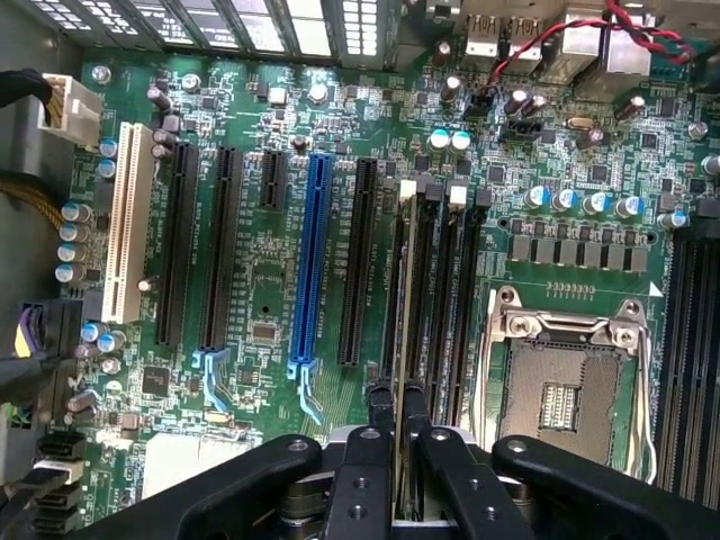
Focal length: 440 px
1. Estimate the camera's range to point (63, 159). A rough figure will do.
8 inches
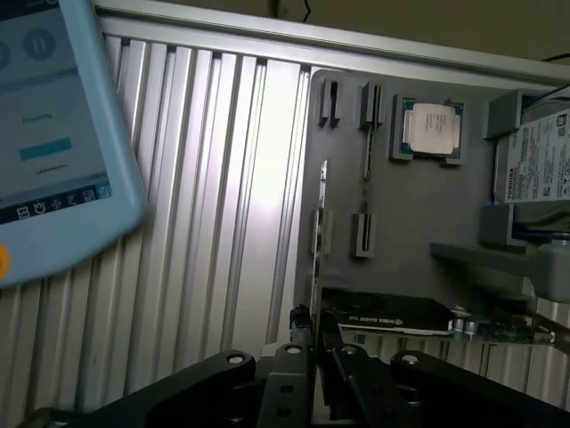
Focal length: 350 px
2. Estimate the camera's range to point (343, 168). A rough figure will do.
12 inches
